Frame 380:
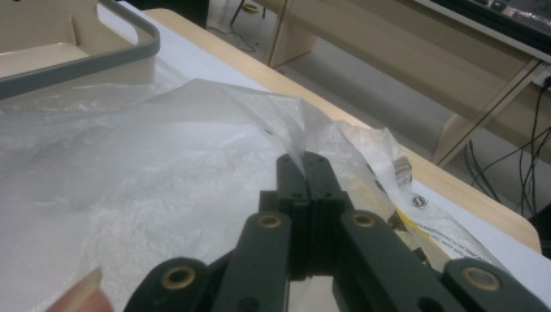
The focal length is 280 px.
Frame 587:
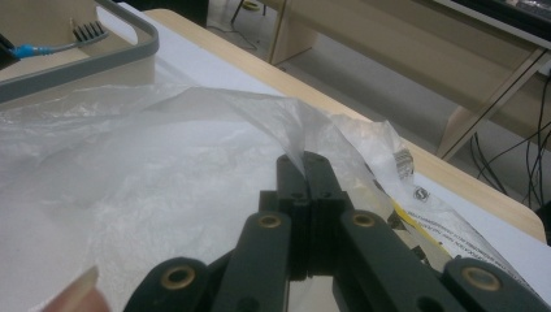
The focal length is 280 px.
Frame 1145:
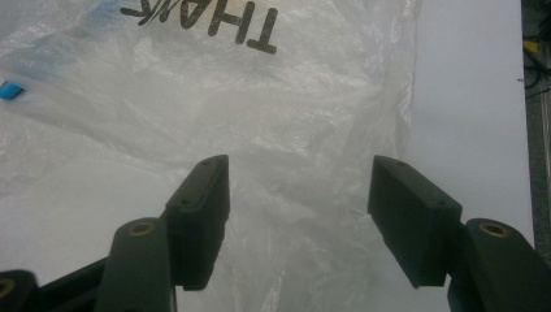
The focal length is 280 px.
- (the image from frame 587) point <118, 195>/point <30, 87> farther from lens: Point <118, 195>.
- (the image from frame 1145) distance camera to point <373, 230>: 152 millimetres.
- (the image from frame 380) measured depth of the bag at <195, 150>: 318 millimetres.
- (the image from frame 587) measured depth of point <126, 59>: 278 millimetres.
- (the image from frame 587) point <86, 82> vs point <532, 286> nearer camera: Point <86, 82>.
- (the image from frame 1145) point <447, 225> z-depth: 69 millimetres.
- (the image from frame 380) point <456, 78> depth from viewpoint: 1343 millimetres.
